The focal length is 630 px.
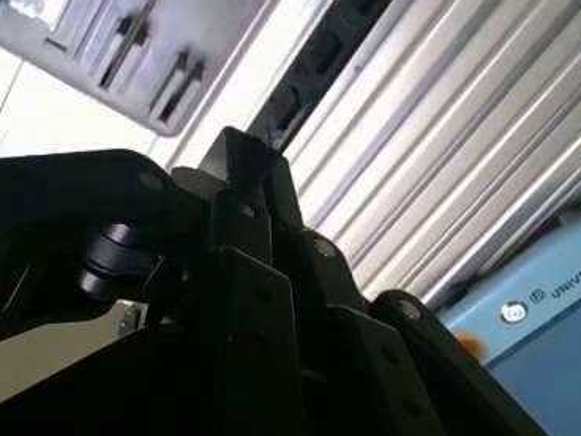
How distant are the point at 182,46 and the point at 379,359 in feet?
0.89

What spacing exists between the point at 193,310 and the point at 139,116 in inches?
10.54

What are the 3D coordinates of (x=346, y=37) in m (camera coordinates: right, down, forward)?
(0.012, -0.040, 0.139)

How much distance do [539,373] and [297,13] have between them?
11.43 inches

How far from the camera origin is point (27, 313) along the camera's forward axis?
0.302ft

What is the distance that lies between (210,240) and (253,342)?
0.03 metres

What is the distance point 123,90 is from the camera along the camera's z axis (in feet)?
1.10

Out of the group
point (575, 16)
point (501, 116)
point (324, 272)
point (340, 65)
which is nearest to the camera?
point (324, 272)

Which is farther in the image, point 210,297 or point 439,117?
point 439,117

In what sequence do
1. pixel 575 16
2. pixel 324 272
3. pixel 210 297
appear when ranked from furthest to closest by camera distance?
pixel 575 16 > pixel 324 272 > pixel 210 297

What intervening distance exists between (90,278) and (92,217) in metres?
0.01

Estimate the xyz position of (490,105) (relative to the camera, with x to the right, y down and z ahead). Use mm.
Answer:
(115, -66, 373)

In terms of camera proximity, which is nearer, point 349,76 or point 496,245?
point 349,76

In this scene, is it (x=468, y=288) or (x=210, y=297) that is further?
(x=468, y=288)

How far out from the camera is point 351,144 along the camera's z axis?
0.38 meters

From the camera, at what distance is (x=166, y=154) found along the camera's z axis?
37.1 centimetres

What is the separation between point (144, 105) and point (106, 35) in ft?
0.14

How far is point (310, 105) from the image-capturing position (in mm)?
144

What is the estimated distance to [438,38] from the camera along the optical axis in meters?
0.35

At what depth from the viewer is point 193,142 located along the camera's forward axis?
14.49 inches

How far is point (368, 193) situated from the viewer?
39.6 centimetres

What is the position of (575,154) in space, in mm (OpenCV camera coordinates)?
(172, -39, 395)

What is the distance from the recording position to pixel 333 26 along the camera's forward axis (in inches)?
5.58
